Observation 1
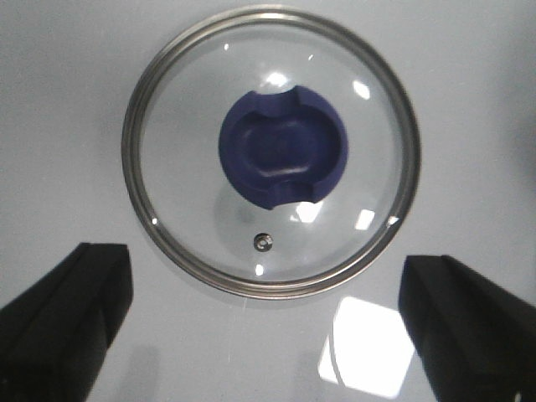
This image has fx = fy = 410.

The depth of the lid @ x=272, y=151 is 19.6 cm.
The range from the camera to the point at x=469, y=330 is 7.8 cm.
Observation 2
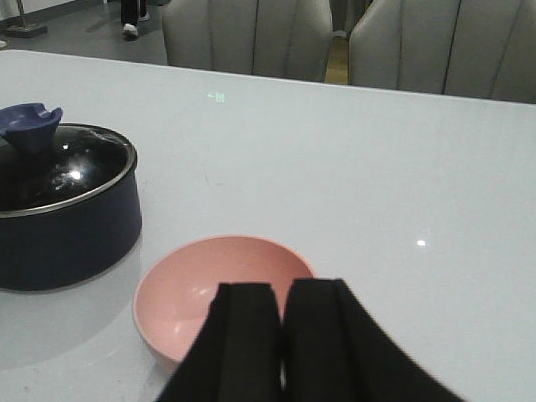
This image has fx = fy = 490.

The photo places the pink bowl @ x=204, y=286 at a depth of 40.5 cm.
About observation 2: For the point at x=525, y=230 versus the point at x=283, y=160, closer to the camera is the point at x=525, y=230.
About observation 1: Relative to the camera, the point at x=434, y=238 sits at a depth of 25.4 cm.
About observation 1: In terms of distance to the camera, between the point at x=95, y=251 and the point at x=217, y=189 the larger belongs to the point at x=217, y=189.
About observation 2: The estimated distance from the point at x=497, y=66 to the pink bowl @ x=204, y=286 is 103.3 cm.
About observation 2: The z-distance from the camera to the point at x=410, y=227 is 52.4 cm.
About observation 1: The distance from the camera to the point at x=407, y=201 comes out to 24.8 cm.
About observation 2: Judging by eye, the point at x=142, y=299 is 35.7 cm from the camera.
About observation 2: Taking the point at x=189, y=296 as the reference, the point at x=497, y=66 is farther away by 76.0 cm.
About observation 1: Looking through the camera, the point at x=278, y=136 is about 19.6 cm away.
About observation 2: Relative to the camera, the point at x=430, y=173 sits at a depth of 61.9 cm.
